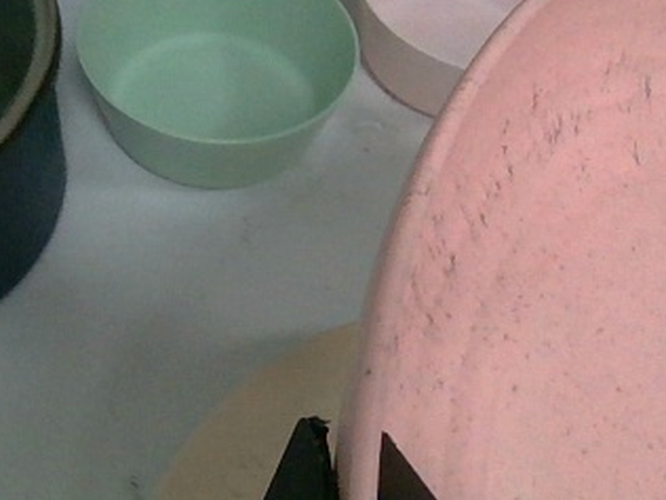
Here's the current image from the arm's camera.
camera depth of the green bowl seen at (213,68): 392 mm
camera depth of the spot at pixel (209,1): 387 mm
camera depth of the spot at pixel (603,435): 137 mm
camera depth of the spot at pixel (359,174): 379 mm
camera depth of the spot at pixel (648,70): 161 mm
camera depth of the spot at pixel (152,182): 354 mm
